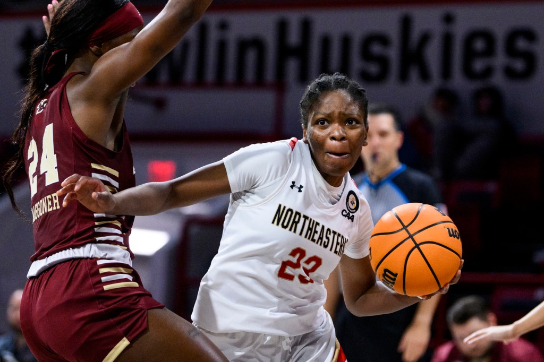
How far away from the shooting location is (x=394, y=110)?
28.8 ft

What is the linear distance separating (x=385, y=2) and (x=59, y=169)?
13.2 meters

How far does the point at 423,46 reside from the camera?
1733 cm

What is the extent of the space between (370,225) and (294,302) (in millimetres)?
651

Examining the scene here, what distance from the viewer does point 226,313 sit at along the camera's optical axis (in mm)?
4949

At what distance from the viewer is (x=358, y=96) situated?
501 cm

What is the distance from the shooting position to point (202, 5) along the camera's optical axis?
14.6ft

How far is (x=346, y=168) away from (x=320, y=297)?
598 mm

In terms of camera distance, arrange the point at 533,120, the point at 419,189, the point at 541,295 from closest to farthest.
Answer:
the point at 419,189 < the point at 541,295 < the point at 533,120

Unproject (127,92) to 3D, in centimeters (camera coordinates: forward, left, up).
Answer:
(475, 50, 31)

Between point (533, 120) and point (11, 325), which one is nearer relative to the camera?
point (11, 325)

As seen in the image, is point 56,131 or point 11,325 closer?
point 56,131

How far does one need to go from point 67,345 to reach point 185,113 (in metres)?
14.9

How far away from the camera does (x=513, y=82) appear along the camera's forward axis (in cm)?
1703

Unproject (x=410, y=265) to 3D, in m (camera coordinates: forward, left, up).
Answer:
(5.14, -0.52, -0.32)

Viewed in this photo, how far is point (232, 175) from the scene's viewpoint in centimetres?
480

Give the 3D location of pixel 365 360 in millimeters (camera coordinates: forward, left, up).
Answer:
(7957, -542, -1037)

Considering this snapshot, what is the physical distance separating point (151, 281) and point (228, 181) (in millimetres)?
9895

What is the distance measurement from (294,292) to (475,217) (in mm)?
9151

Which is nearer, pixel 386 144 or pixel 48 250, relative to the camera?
pixel 48 250

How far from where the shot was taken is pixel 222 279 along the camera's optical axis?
16.4 ft

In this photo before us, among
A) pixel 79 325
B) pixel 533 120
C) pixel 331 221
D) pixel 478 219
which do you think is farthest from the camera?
pixel 533 120

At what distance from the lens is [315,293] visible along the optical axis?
522cm
